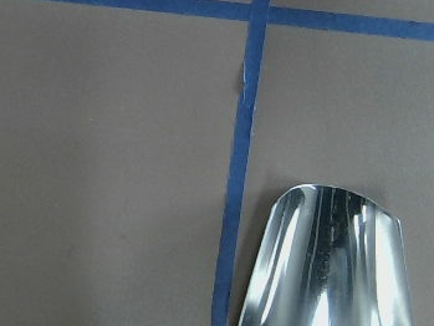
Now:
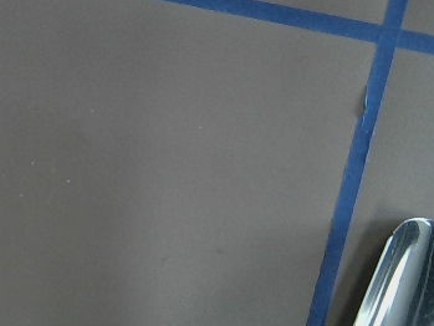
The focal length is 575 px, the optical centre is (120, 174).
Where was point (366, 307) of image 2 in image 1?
[260, 274]
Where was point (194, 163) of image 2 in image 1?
[89, 154]
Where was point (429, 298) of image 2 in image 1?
[321, 258]
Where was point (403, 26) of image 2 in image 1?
[271, 3]
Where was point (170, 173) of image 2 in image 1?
[67, 166]
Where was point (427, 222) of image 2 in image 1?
[313, 187]
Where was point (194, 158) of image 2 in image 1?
[88, 149]
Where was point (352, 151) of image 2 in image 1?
[237, 127]
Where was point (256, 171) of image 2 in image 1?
[148, 155]
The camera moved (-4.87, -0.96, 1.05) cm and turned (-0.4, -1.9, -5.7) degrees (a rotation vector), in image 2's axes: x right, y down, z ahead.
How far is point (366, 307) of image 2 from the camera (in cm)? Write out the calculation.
Same point in image 1: (260, 274)
Lens distortion: small
With the camera's turn undone = (260, 274) rotated by (0.4, 1.9, 5.7) degrees = (270, 285)
Disparity in x = 270 - 366 = -96 px
Pixels from centre = 270 - 120 = 150 px
Depth = (focal length × move right - pixels from centre × move ahead) / disparity = (575 × (-4.87) - 150 × 1.05) / (-96) = (-2800.25 - 157.5) / (-96) = -2957.75 / (-96) = 30.8 cm
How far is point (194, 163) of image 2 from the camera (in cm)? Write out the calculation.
Same point in image 1: (89, 154)
Lens distortion: small
With the camera's turn undone = (89, 154) rotated by (0.4, 1.9, 5.7) degrees = (110, 148)
Disparity in x = 110 - 194 = -84 px
Pixels from centre = 110 - 120 = -10 px
Depth = (focal length × move right - pixels from centre × move ahead) / disparity = (575 × (-4.87) - (-10) × 1.05) / (-84) = (-2800.25 - (-10.5)) / (-84) = -2789.75 / (-84) = 33.2 cm
